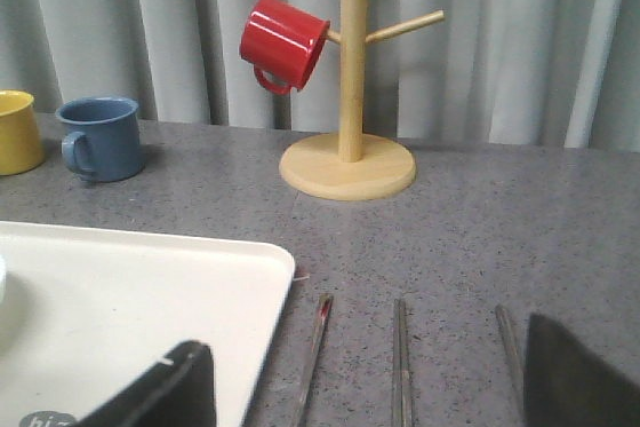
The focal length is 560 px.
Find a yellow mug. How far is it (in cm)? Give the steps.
Position in the image: (21, 149)
Edges: (22, 92), (22, 172)
Size in pixels = 172 - 92 = 80 px
True size: about 8.6 cm
Distance = focal length * true size / size in pixels = 560 * 8.6 / 80 = 60.2 cm
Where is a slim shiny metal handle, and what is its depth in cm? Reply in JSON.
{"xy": [326, 299], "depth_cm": 42.4}
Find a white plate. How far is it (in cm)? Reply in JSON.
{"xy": [100, 301], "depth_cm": 41.3}
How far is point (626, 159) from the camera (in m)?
0.659
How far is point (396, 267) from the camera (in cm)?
46.4
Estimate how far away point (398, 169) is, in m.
0.593
